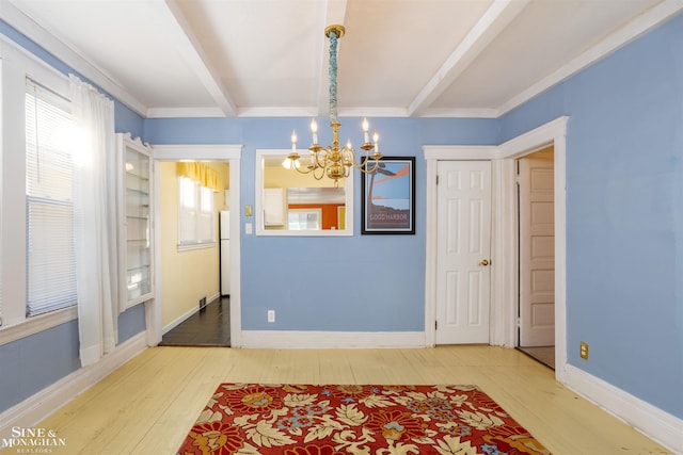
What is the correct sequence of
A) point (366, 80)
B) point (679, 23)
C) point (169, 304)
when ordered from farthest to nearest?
1. point (169, 304)
2. point (366, 80)
3. point (679, 23)

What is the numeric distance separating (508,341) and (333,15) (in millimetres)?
3459

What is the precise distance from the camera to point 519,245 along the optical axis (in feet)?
11.3

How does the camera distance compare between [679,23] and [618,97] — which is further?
[618,97]

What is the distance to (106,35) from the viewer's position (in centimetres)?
215

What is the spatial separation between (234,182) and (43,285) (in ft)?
5.82

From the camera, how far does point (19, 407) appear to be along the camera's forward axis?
1945mm

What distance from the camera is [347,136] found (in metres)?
3.45

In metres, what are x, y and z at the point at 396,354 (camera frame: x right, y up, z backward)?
(0.56, -1.30, -3.28)

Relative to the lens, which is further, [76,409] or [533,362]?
[533,362]

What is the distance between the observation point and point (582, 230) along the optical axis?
2469 millimetres

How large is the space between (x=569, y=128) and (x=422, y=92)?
48.9 inches

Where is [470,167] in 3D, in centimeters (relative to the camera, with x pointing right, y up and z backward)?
(140, 65, -350)

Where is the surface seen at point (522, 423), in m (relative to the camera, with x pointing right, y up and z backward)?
(1.18, -1.28, -2.09)

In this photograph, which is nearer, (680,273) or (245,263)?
(680,273)

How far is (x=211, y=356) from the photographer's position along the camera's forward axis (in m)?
3.18

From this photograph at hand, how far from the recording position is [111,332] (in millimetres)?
2553

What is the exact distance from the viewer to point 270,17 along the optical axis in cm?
196

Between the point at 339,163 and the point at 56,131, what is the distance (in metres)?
2.01

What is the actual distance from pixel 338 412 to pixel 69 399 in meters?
1.95

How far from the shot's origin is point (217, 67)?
2.56m

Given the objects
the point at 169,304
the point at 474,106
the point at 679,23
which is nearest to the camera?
the point at 679,23

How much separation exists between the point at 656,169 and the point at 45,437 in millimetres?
4017
